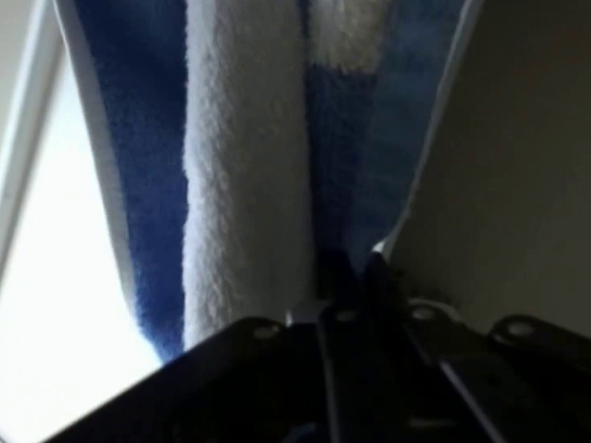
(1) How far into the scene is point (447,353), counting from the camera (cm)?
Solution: That's 11.2 cm.
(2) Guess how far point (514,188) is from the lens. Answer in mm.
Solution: Around 1394 mm.
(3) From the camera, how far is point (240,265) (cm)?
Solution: It's roughly 15.7 cm from the lens.
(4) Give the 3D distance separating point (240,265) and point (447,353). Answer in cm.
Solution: It's about 6.4 cm.
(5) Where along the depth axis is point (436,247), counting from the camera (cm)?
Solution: Around 148.8 cm.
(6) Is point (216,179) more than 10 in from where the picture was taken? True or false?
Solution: False.
